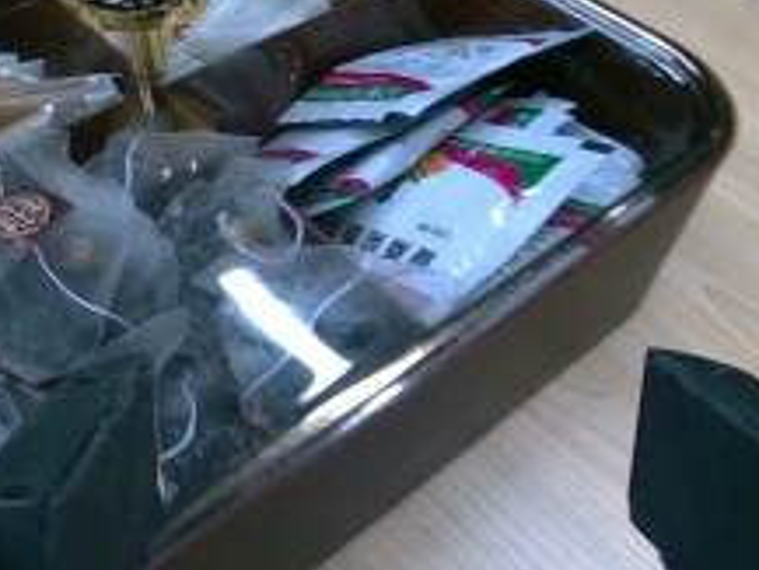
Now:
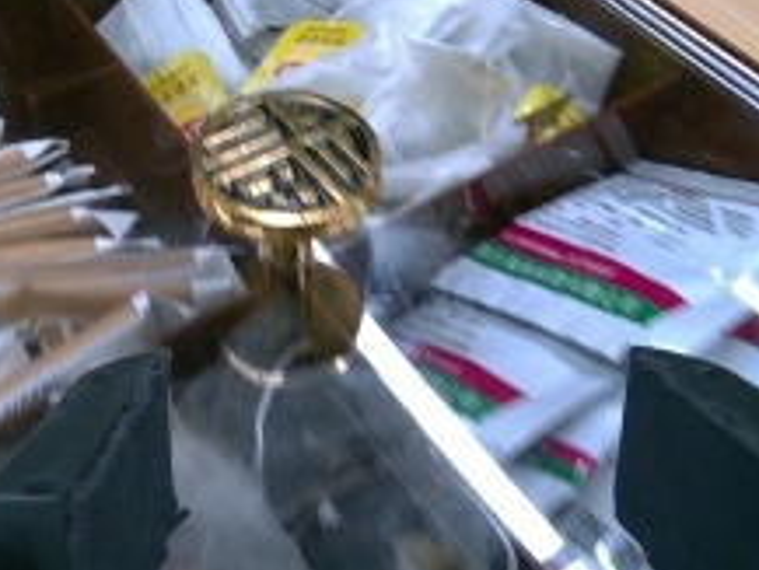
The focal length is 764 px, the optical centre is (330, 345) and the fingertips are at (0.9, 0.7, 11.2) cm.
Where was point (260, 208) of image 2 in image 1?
[115, 9]
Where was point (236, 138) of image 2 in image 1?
out of view
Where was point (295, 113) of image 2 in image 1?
out of view
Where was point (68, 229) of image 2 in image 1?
out of view
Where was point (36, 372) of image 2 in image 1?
out of view
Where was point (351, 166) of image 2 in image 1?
out of view
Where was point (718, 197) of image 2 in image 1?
[478, 41]
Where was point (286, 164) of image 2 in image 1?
out of view
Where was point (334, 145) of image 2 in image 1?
out of view
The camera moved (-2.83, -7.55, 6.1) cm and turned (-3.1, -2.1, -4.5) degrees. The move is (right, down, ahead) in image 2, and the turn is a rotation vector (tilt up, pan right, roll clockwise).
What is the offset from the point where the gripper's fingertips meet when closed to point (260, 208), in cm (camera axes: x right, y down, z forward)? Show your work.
Match in image 1: (115, 9)
Lens distortion: small
Without the rotation = (115, 9) rotated by (3.1, 2.1, 4.5) degrees = (169, -53)
Disparity in y = -53 - 208 = -261 px
Pixels from centre = -53 - 345 = -398 px
Depth = (focal length * move down - pixels from centre * move ahead) / disparity = (764 * (-7.55) - (-398) * 6.1) / (-261) = (-5768.2 - (-2427.8)) / (-261) = -3340.4 / (-261) = 12.8 cm
Right of the camera = (x - centre x) * depth / focal length = (260 - 330) * 12.8 / 764 = -1.2 cm
Down from the camera = (y - centre y) * depth / focal length = (208 - 345) * 12.8 / 764 = -2.3 cm
Offset = (right, down, depth) - fingertips = (-1.2, -2.3, 12.8) - (0.9, 0.7, 11.2) = (-2.1, -3.0, 1.6) cm
If I closed now, would that point be between the fingertips? no
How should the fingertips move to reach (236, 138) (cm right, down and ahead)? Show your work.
Match in image 1: out of view, so can't triangulate
Estimated depth ≈ 13.3 cm
Right of the camera = (x - centre x) * depth / focal length = (236 - 330) * 13.3 / 764 = -1.6 cm
Down from the camera = (y - centre y) * depth / focal length = (138 - 345) * 13.3 / 764 = -3.6 cm
Offset = (right, down, depth) - fingertips = (-1.6, -3.6, 13.3) - (0.9, 0.7, 11.2) = (-2.5, -4.3, 2.1) cm
If I closed now, would that point be between the fingertips? no
